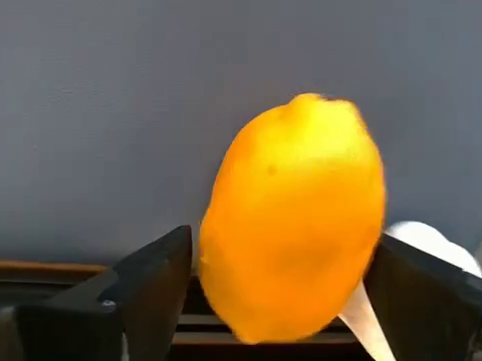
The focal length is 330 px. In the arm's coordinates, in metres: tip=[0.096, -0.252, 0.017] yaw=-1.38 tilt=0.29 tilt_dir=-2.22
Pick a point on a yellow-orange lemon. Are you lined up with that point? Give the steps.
Yellow-orange lemon: pixel (292, 210)
Spot straight below the gripper: (264, 240)
Offset right in the picture ≈ 0.000 m
Offset up in the picture ≈ 0.027 m
Picture right, in the arm's axes = (cos(yaw), sin(yaw)) = (cos(-1.38), sin(-1.38)) = (0.190, -0.982)
Picture up, in the arm's axes = (-sin(yaw), cos(yaw)) = (0.982, 0.190)
Move = offset right × picture right + offset up × picture up = 0.000 × (0.190, -0.982) + 0.027 × (0.982, 0.190) = (0.027, 0.005) m
New position = tip + move = (0.096, -0.252) + (0.027, 0.005) = (0.123, -0.247) m
Length of the move = √(0.027² + 0.005²) = 0.027 m
Lined up (within 0.02 m)? 0.027 ≥ 0.02, so no
